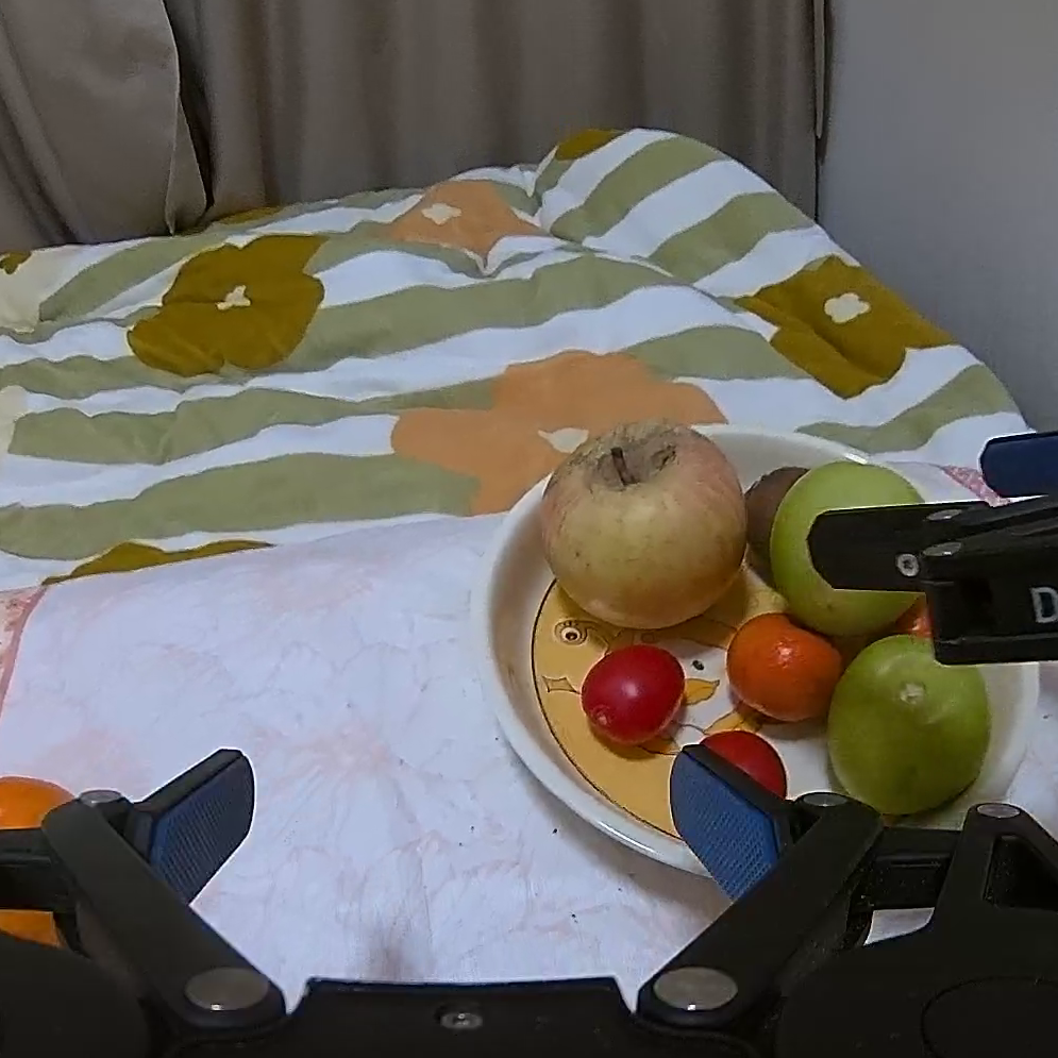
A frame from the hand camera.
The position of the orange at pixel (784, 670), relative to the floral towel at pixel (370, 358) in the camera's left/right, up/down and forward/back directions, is 0.194 m to the right, 0.253 m down and 0.545 m back.
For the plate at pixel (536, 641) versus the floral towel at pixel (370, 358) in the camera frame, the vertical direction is down.
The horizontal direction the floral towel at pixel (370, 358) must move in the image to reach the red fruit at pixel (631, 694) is right.
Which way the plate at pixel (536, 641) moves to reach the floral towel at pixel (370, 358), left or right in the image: left.
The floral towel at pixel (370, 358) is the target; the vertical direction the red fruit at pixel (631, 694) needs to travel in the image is up.
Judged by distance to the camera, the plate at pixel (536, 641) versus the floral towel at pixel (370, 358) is closer.
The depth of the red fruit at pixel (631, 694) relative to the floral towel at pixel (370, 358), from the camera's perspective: closer.
